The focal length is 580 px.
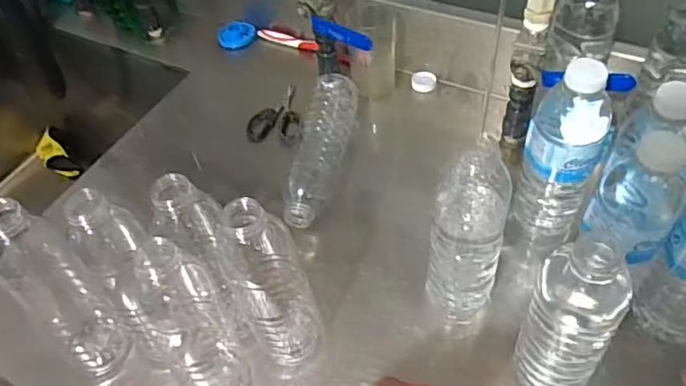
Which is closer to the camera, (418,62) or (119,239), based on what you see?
(119,239)

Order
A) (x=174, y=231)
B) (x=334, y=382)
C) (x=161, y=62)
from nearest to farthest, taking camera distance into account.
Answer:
(x=174, y=231) → (x=334, y=382) → (x=161, y=62)

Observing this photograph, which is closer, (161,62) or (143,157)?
(143,157)

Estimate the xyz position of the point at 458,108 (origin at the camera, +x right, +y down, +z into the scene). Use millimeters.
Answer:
(151, -110, 757)

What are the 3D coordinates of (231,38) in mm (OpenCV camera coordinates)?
(-168, -232, 870)

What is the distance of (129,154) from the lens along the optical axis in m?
0.763

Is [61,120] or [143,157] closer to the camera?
[143,157]

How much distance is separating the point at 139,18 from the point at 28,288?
54.1cm

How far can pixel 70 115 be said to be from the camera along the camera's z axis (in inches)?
49.53

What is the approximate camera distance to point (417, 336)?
0.549m

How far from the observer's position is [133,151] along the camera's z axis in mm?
767

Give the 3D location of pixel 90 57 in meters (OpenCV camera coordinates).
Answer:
(-0.416, -0.224, 0.956)

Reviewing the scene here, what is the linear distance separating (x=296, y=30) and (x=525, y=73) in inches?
15.33

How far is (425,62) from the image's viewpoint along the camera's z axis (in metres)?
0.765

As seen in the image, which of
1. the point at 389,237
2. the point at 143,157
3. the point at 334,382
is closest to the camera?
the point at 334,382

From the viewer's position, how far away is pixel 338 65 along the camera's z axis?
29.50 inches

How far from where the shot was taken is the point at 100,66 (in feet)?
3.143

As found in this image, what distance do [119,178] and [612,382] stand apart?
0.603m

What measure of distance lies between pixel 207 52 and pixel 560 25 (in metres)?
0.571

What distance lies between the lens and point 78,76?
3.353 ft

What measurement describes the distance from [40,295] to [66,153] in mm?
826

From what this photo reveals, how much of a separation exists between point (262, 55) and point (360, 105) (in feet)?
0.620

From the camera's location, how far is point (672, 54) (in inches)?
21.39
